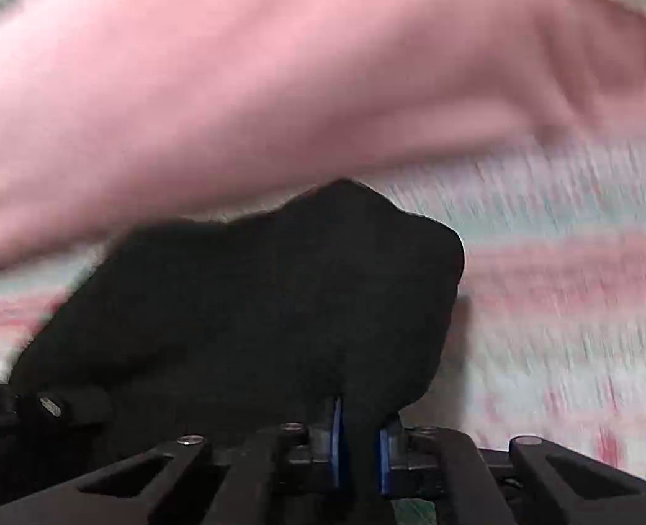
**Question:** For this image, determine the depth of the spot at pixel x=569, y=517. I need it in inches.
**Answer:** 2.1

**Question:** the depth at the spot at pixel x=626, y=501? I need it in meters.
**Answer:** 0.054

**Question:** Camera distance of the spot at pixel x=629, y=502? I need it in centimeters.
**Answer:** 5.3

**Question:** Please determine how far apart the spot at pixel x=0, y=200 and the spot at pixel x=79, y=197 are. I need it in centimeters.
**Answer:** 15.3

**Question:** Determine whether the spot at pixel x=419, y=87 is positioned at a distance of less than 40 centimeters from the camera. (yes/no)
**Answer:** yes

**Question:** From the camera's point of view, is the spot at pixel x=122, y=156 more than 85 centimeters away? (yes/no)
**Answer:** no

